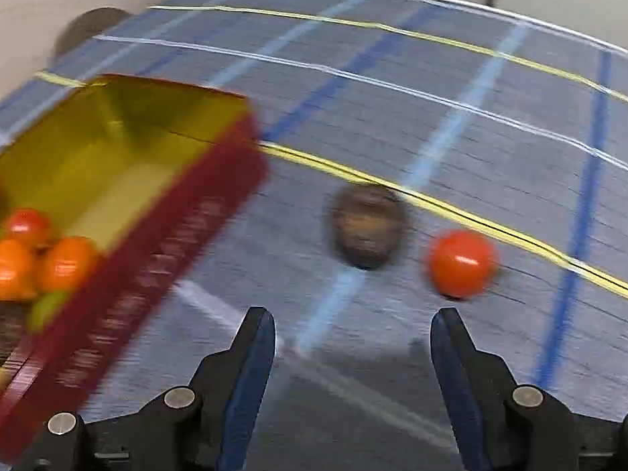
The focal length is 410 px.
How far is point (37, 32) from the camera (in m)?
1.149
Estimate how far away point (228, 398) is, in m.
0.077
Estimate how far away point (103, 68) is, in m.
0.406
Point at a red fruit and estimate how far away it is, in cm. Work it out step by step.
Position in the image: (462, 263)
Edges: (425, 265), (498, 265)
Span in pixels = 498 - 425 = 73 px
Actual span ~ 3.2 cm
Distance from the camera = focal length * actual span / span in pixels = 410 * 3.2 / 73 = 18.0 cm
